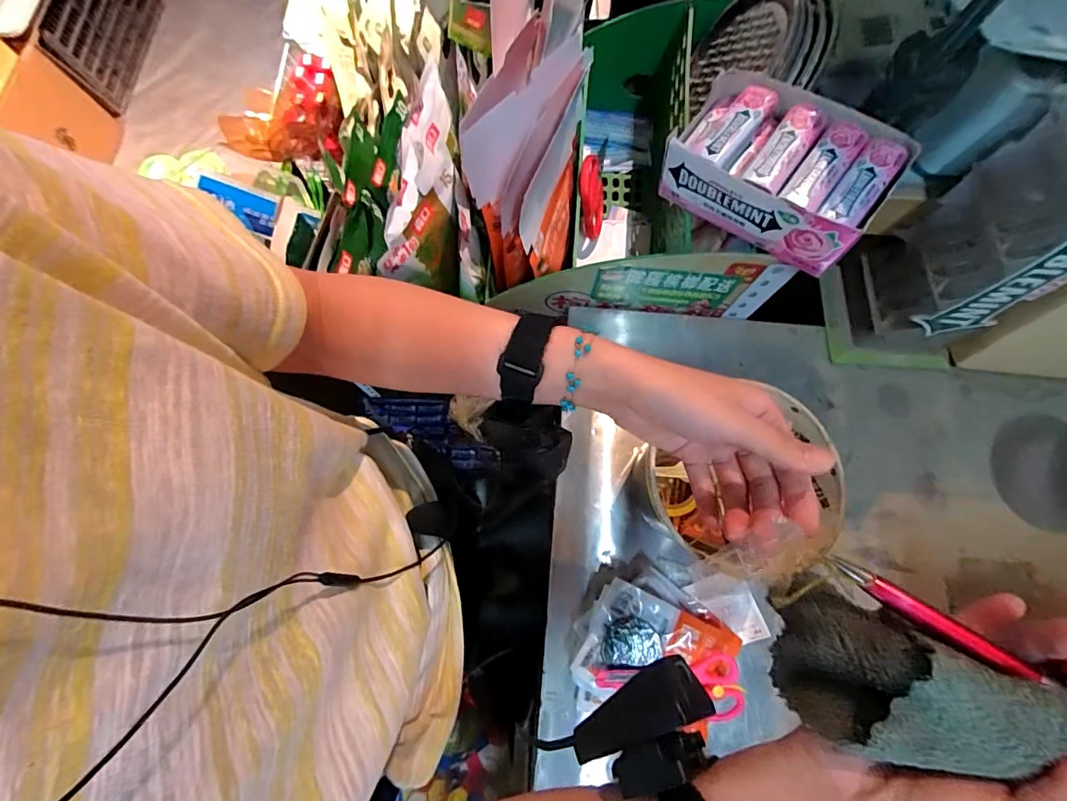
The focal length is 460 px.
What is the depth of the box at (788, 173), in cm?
38.7
